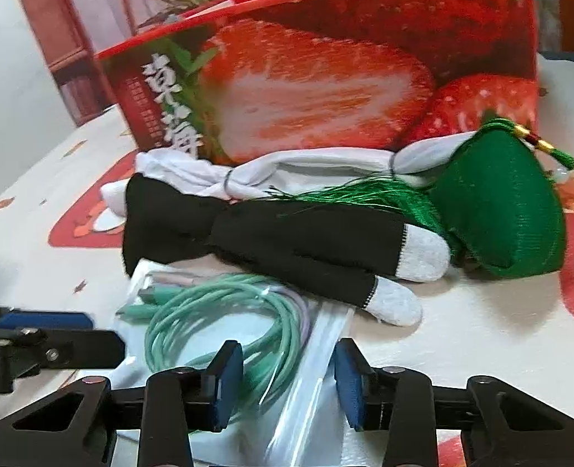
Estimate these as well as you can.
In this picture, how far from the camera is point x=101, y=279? about 26.5 cm
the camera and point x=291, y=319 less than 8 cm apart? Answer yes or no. no
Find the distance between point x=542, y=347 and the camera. about 14.2 cm
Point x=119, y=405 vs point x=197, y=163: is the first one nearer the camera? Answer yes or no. yes
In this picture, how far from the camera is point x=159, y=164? about 29.1 cm
